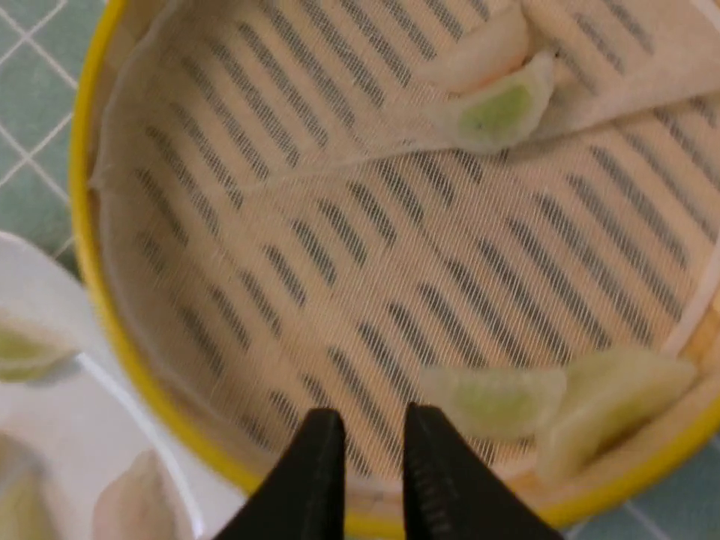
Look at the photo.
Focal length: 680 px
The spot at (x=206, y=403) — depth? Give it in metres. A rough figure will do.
0.24 m
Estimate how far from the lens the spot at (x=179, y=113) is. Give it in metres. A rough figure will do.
0.28 m
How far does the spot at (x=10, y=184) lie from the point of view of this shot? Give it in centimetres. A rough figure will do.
31 cm
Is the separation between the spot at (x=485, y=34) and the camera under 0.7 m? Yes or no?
yes
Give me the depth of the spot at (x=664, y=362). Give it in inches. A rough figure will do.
9 in
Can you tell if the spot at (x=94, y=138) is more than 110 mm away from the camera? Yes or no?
yes
